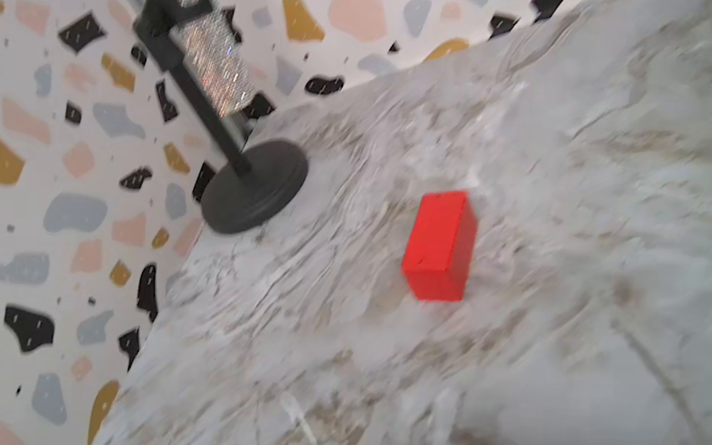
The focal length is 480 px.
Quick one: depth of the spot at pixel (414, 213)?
340 mm
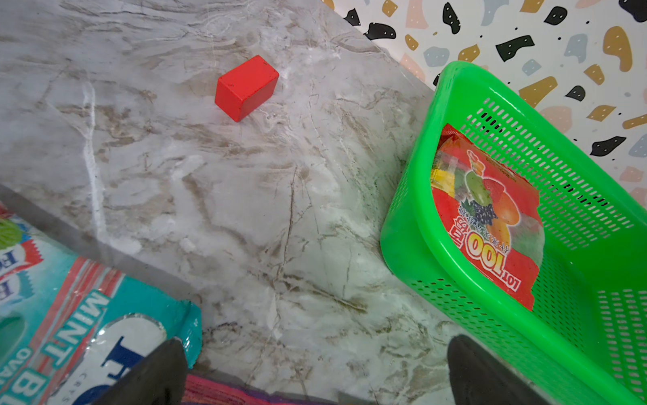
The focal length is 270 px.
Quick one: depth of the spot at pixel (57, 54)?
205 mm
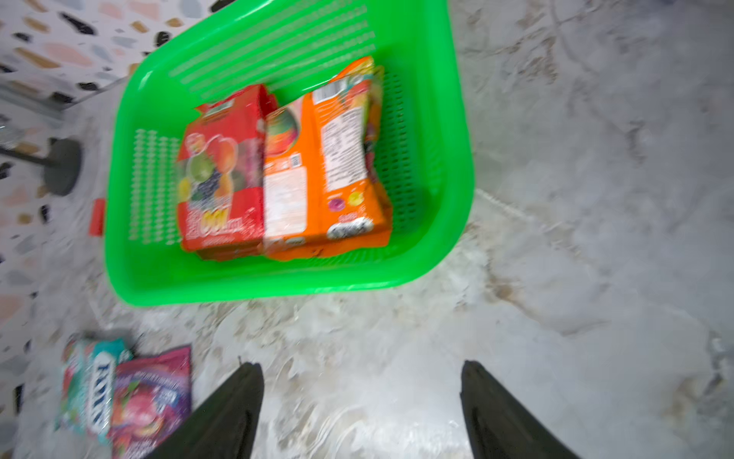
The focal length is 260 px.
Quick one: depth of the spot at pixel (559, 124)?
226 mm
